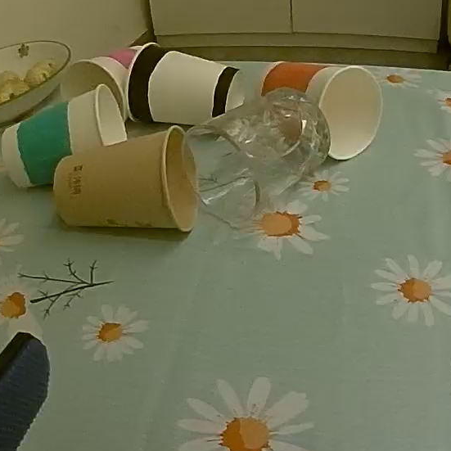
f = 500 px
In real life, the brown kraft paper cup near (137, 183) is about 9.6 cm long.
The brown kraft paper cup near (137, 183) is roughly 5.6 cm across.
Of the pale blue daisy-print cloth near (250, 435) and the teal-banded white cup near (59, 132), the more remote from the camera is the teal-banded white cup.
